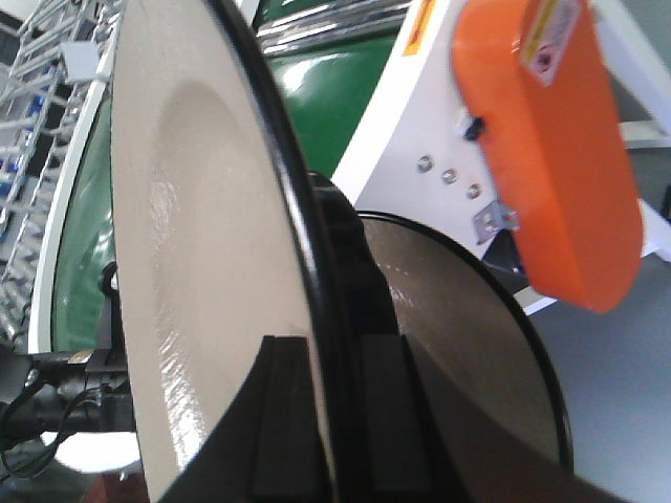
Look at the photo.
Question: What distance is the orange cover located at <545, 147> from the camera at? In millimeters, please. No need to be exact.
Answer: It's roughly 513 millimetres from the lens.

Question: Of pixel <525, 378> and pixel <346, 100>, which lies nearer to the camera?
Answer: Closer: pixel <525, 378>

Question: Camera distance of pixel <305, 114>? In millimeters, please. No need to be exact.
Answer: 872 millimetres from the camera.

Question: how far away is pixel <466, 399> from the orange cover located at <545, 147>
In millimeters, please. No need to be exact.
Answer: It's about 480 millimetres.

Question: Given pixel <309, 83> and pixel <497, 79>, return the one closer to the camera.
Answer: The nearer one is pixel <497, 79>.

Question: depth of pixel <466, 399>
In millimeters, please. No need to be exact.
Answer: It's roughly 86 millimetres from the lens.

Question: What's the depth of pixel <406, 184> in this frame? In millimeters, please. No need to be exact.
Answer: That's 555 millimetres.

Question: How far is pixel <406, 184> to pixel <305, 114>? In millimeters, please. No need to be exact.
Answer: Roughly 373 millimetres.

